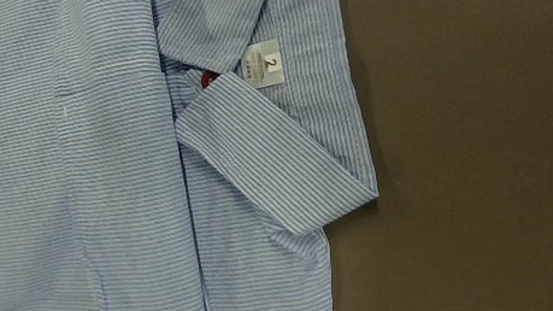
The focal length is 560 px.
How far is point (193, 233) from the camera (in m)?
0.328
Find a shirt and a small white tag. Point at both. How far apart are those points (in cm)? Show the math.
Shirt: at (95, 244), depth ~ 32.8 cm
Small white tag: at (262, 60), depth ~ 31.9 cm
Difference in the image plane ~ 14.4 cm
Depth difference = 32.8 - 31.9 = 0.9 cm
Distance = sqrt(difference in the image plane**2 + depth difference**2) = sqrt(14.4**2 + 0.9**2) = 14.4 cm
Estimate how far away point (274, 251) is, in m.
0.306
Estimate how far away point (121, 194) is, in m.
0.329
